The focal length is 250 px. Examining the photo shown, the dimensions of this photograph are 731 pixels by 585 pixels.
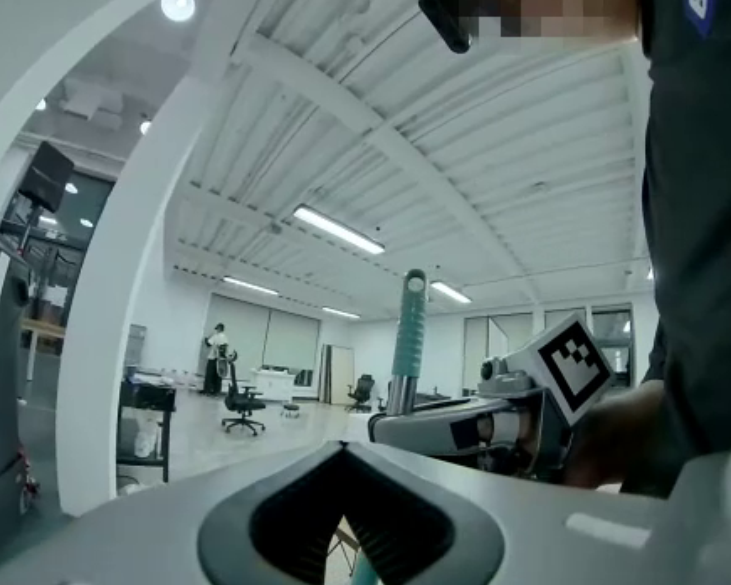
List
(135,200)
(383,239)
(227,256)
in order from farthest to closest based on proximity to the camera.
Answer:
(227,256)
(383,239)
(135,200)

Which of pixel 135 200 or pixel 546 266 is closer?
pixel 135 200

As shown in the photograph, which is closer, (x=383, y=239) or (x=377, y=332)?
(x=383, y=239)

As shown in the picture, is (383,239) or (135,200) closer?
(135,200)

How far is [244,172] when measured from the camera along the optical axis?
91.19 inches

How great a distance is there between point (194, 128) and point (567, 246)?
13.192 ft

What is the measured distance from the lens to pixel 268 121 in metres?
1.77

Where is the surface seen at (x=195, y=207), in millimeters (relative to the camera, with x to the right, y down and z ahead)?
(-2019, -1079, 2629)

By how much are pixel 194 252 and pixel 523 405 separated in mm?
5109

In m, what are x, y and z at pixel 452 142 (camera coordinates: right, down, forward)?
(0.707, -1.204, 1.869)

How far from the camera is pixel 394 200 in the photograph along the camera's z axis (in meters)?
2.69

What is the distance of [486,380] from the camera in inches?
8.55

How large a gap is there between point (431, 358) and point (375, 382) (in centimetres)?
137.0

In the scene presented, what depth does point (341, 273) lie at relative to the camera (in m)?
4.67

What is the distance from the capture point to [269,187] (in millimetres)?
2554

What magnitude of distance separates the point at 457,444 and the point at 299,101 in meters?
2.16

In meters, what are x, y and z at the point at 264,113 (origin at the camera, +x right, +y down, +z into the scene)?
(-0.745, -1.417, 1.686)

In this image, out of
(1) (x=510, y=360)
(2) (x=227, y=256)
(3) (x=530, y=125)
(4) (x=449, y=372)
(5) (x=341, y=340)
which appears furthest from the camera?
(5) (x=341, y=340)

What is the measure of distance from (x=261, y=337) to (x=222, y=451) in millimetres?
3175

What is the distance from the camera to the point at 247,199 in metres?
2.73

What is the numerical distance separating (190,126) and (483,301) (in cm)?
530.5

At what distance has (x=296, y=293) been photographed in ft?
16.88

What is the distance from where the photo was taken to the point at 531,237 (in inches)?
115.99
